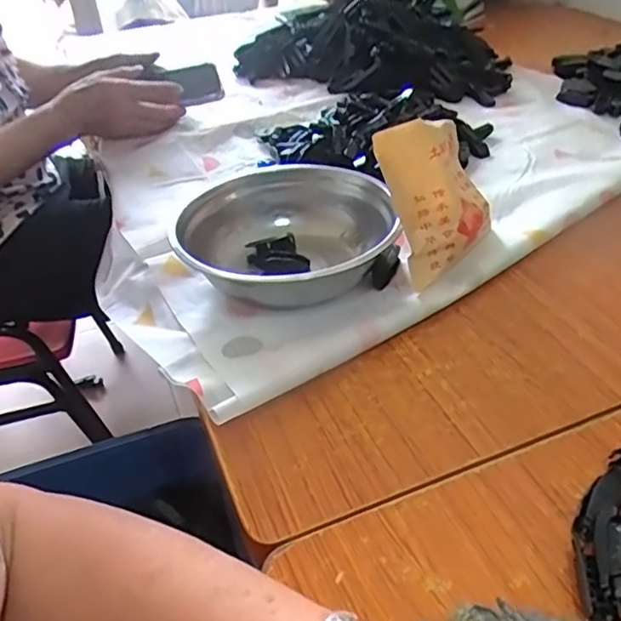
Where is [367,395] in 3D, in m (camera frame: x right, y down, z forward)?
(0.042, 0.063, 0.443)

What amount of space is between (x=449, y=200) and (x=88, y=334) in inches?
39.94

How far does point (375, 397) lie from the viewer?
1.446 feet

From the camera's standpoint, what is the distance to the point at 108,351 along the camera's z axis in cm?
133.6

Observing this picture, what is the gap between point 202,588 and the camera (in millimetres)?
272

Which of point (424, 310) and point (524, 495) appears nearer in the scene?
point (524, 495)

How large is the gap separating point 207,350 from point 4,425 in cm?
63.1

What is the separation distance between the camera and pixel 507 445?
40.5 cm

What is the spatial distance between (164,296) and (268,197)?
15.0 cm

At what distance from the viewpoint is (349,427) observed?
0.421m

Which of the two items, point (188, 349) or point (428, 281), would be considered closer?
point (188, 349)

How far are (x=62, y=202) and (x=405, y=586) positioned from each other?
29.15 inches

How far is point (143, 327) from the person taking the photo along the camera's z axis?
524 mm

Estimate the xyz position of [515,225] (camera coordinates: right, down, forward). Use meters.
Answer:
(0.203, -0.084, 0.593)

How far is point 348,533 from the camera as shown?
0.359 m

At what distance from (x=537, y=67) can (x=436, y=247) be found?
1.872 feet

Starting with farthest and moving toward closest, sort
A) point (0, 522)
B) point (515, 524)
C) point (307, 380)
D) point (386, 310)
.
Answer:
1. point (386, 310)
2. point (307, 380)
3. point (515, 524)
4. point (0, 522)

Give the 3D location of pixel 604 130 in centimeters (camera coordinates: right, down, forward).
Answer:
(37.3, -22.8, 75.7)

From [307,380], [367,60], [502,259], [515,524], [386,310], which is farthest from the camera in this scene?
[367,60]

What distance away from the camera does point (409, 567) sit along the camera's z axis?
342 millimetres

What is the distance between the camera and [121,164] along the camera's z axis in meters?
0.766

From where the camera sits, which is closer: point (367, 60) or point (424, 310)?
point (424, 310)

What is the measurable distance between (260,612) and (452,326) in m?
0.298
